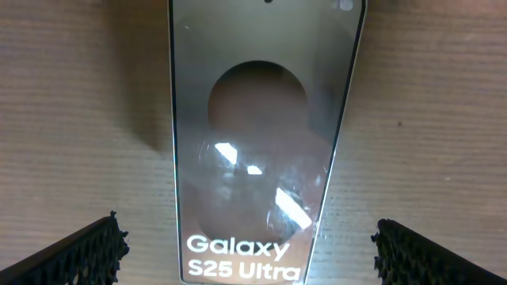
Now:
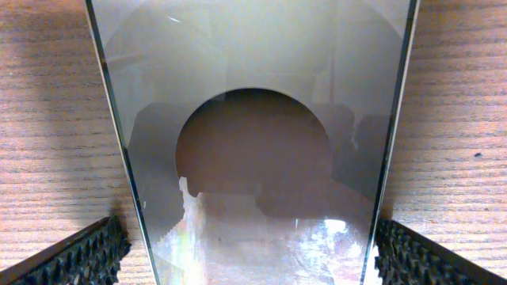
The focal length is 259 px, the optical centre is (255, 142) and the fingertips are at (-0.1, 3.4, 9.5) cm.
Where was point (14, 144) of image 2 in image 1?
[87, 87]
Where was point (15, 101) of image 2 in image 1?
[96, 56]
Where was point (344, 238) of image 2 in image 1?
[311, 172]
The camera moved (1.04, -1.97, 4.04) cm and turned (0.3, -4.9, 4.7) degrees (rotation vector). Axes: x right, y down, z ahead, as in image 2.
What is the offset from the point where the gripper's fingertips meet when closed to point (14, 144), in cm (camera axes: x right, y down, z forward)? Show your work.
Same point in image 1: (87, 87)
Lens distortion: small
With the camera's turn undone = (87, 87) rotated by (-0.3, 4.9, -4.7) degrees = (113, 103)
Parallax in x = 113 - 14 = 99 px
Pixels from centre = 113 - 255 = -142 px
Depth = (focal length * move right - pixels from centre * move ahead) / parallax = (259 * 1.04 - (-142) * 4.04) / 99 = (269.36 - (-573.68)) / 99 = 843.04 / 99 = 8.5 cm
Right of the camera = (x - centre x) * depth / focal length = (14 - 255) * 8.5 / 259 = -7.9 cm
Down from the camera = (y - centre y) * depth / focal length = (144 - 142) * 8.5 / 259 = 0.1 cm
Offset = (right, down, depth) - fingertips = (-7.9, 0.1, 8.5) - (-0.1, 3.4, 9.5) = (-7.8, -3.3, -1.0) cm
Would closing now pinch that exact spot? no
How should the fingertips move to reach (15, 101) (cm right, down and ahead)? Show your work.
Same point in image 1: (96, 56)
Lens distortion: small
With the camera's turn undone = (96, 56) rotated by (-0.3, 4.9, -4.7) degrees = (119, 73)
Parallax in x = 119 - 15 = 104 px
Pixels from centre = 119 - 255 = -136 px
Depth = (focal length * move right - pixels from centre * move ahead) / parallax = (259 * 1.04 - (-136) * 4.04) / 104 = (269.36 - (-549.44)) / 104 = 818.8 / 104 = 7.9 cm
Right of the camera = (x - centre x) * depth / focal length = (15 - 255) * 7.9 / 259 = -7.3 cm
Down from the camera = (y - centre y) * depth / focal length = (101 - 142) * 7.9 / 259 = -1.3 cm
Offset = (right, down, depth) - fingertips = (-7.3, -1.3, 7.9) - (-0.1, 3.4, 9.5) = (-7.2, -4.7, -1.6) cm
Would closing now pinch that exact spot? no
